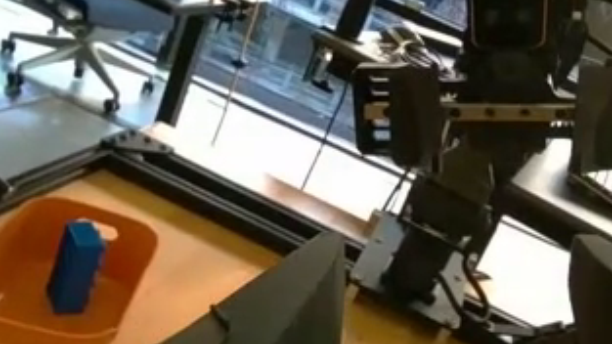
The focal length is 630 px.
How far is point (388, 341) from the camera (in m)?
0.631
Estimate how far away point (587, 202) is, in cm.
113.9
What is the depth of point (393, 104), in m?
0.375
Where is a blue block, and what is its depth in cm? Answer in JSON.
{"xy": [79, 255], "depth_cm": 47.8}
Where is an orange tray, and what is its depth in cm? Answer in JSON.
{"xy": [18, 343], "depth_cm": 38.9}
